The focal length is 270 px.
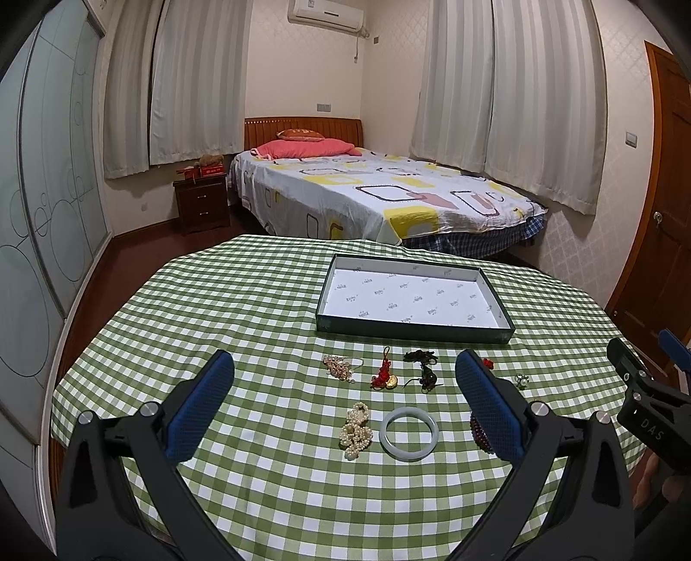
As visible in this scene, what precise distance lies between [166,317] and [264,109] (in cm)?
249.5

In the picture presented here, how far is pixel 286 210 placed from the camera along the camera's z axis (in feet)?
4.135

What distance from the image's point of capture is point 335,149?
2.172 metres

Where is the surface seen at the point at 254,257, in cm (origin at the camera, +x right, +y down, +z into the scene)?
(-21.8, -5.1, 61.2)

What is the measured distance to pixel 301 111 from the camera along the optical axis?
235.3 cm

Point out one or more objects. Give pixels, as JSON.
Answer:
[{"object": "pale round bangle", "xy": [408, 434]}, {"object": "lumpy cream pearl strand", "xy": [356, 430]}]

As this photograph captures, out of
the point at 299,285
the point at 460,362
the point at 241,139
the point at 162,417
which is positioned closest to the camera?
the point at 162,417

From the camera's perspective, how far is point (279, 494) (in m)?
0.193

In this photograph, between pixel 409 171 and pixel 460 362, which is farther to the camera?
pixel 409 171

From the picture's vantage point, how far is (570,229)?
1.278 m

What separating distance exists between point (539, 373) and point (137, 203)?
9.333ft

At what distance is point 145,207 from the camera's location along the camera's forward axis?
191.4cm

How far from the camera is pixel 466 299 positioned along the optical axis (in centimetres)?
49.9

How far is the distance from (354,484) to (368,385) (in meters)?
0.138

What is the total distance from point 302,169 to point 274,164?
14.34 inches

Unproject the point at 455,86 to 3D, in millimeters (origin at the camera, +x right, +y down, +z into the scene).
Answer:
(862, -1503, 1538)

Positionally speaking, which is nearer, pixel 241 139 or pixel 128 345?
pixel 128 345

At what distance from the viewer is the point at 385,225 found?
0.726 metres
